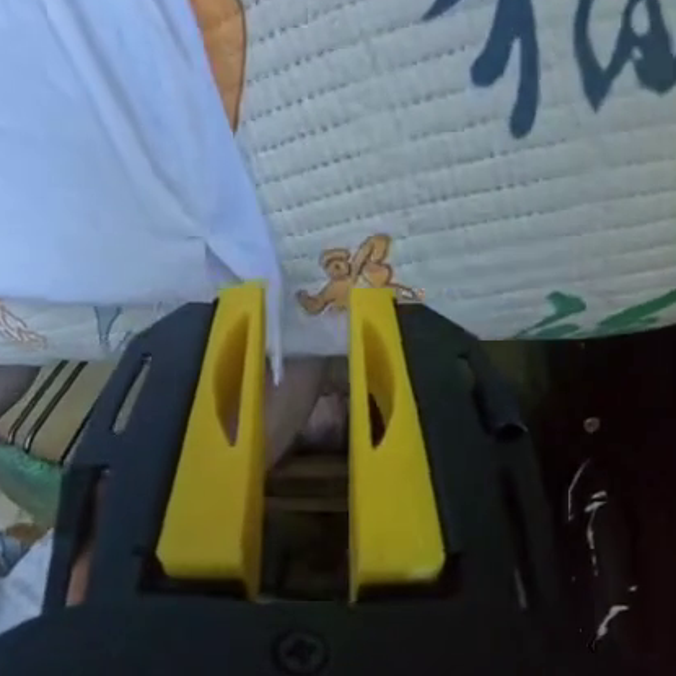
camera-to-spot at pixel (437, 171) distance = 16 centimeters.
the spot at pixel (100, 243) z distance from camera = 20 centimeters.
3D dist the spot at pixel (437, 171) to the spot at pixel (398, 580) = 14 centimeters.
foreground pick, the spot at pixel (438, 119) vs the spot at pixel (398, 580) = The spot at pixel (398, 580).
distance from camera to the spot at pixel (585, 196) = 15 centimeters.
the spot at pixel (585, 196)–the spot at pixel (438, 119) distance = 6 centimeters.
